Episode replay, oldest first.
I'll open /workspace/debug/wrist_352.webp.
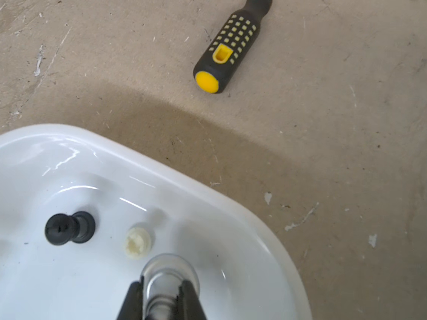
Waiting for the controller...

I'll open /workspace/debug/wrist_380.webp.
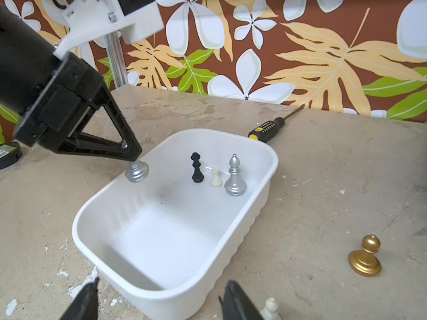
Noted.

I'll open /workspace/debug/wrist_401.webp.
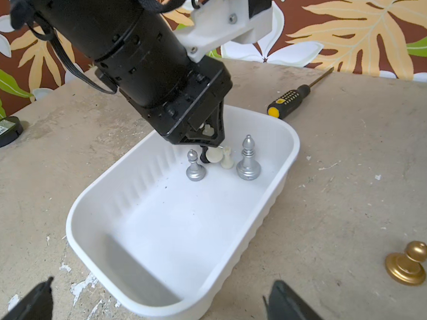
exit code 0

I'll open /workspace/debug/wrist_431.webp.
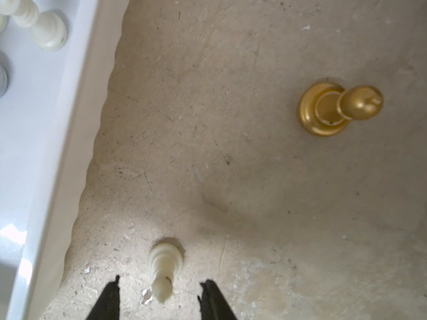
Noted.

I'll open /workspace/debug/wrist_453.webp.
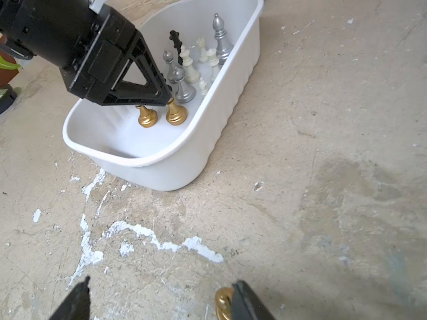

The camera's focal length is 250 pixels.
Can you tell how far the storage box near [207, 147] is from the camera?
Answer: 24.0 cm
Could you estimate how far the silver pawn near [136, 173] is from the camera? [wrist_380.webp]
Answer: 24.9 cm
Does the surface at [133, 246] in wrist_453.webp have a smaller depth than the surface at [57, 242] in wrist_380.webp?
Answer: yes
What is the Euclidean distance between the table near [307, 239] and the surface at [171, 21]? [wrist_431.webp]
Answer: 13.4 cm
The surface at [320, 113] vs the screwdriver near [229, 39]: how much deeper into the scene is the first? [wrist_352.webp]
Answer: 3.3 cm
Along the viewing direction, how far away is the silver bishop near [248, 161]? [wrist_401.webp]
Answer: 32.7 cm
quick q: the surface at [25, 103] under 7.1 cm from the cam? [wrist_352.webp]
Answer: no
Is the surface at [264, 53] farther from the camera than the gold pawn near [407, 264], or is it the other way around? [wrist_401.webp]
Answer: the surface at [264, 53]
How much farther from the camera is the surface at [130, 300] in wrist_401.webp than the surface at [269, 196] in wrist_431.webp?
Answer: 2.9 cm
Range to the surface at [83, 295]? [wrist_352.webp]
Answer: 14.3 cm
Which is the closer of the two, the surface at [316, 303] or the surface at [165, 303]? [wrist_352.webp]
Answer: the surface at [165, 303]
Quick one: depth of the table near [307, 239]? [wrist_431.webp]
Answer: 15.4 cm
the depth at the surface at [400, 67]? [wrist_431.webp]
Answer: 15.3 cm
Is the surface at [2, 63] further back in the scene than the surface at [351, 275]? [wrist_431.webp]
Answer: no
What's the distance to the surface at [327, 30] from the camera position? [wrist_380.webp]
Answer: 53.5 cm
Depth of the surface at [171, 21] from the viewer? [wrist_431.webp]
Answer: 13.6 cm
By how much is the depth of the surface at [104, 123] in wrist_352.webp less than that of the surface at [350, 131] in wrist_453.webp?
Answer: 7.1 cm
